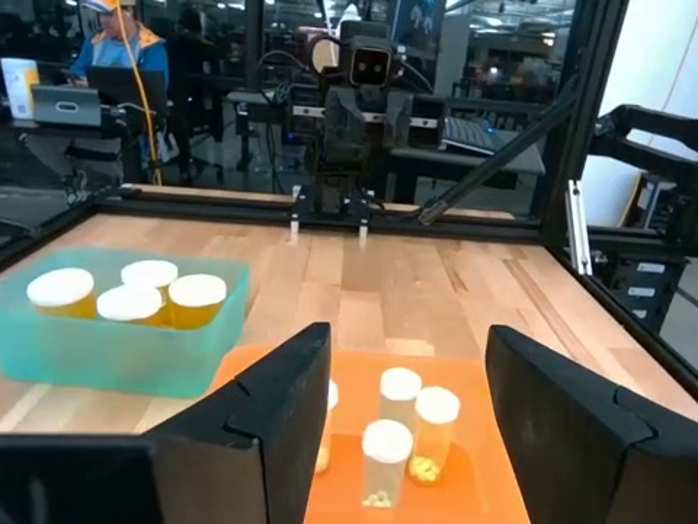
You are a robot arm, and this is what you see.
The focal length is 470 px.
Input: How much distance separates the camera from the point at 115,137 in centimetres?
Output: approximately 209.7 cm
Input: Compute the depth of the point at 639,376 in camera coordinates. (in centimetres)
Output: approximately 44.5 cm
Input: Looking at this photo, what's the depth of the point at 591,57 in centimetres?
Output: approximately 65.1 cm
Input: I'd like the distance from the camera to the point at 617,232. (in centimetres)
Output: approximately 81.1 cm
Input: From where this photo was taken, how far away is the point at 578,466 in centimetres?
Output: approximately 6.7 cm
